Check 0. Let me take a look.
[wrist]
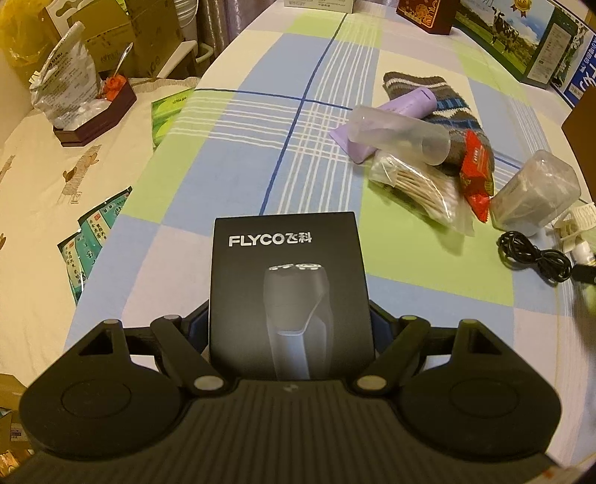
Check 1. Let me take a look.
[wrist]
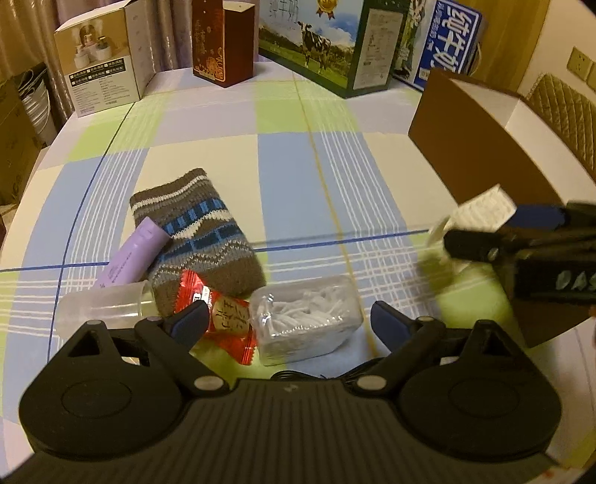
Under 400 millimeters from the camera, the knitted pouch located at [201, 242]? yep
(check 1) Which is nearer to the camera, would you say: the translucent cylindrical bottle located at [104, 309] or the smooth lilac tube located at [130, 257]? the translucent cylindrical bottle
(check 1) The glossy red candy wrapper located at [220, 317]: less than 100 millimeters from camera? nope
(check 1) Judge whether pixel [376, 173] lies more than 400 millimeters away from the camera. nope
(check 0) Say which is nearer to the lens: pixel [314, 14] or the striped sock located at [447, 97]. the striped sock located at [447, 97]
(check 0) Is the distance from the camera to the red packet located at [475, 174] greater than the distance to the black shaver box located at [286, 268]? yep
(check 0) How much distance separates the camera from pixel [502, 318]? 168 millimeters
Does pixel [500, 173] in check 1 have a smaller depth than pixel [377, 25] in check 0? yep
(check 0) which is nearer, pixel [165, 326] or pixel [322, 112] pixel [165, 326]
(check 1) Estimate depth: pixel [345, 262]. 247 millimeters
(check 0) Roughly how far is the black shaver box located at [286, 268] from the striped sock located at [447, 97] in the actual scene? 264 millimeters
